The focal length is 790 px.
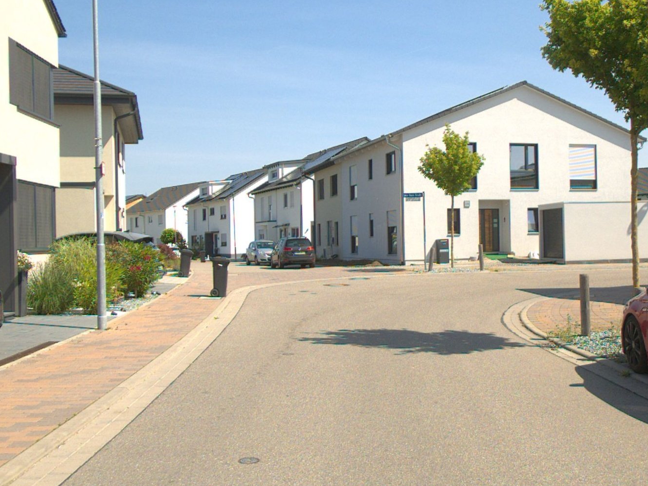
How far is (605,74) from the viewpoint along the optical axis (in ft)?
35.6

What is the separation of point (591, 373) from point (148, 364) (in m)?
5.17

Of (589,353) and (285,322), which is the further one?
(285,322)

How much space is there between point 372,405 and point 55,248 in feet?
46.8

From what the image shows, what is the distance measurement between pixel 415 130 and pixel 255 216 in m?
39.2

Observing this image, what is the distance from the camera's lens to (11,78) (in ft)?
56.9

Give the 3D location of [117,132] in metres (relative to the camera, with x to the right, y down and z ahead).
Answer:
(-7.38, -3.76, 28.74)

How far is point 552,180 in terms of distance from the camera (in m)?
39.4

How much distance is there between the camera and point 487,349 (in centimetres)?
1099

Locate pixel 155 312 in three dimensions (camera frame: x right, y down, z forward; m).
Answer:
(-3.35, 1.31, 16.01)

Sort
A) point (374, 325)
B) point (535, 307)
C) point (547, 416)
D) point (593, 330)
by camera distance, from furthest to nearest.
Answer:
point (535, 307), point (374, 325), point (593, 330), point (547, 416)

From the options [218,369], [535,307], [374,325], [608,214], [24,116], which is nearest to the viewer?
[218,369]

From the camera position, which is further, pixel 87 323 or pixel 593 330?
pixel 87 323

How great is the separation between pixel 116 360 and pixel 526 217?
31908 millimetres

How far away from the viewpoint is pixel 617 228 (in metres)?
34.1

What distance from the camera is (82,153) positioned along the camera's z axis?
27.9 meters

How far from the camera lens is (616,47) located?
1075 centimetres

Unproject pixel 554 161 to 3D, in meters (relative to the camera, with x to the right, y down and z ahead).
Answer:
(11.67, -3.94, 39.38)

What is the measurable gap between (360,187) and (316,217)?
37.2ft

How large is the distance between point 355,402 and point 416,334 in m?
5.40

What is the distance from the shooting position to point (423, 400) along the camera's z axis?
7570mm

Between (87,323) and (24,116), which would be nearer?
(87,323)

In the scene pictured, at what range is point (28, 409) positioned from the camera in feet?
23.5
